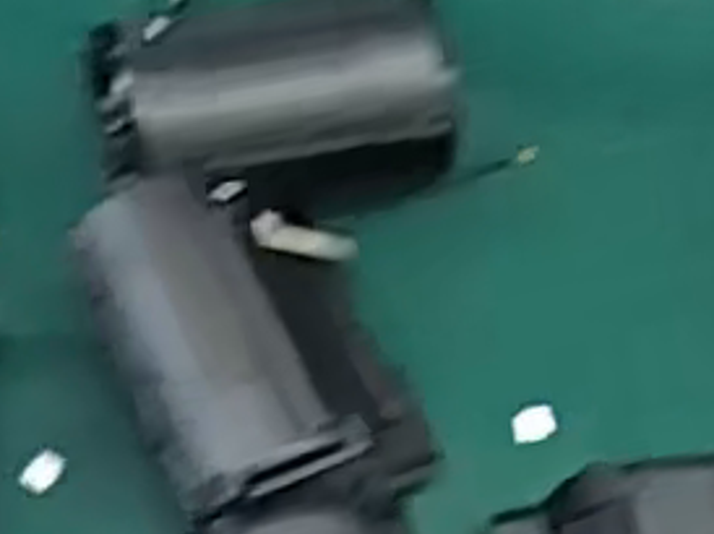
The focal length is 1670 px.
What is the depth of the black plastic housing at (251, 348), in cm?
31.1
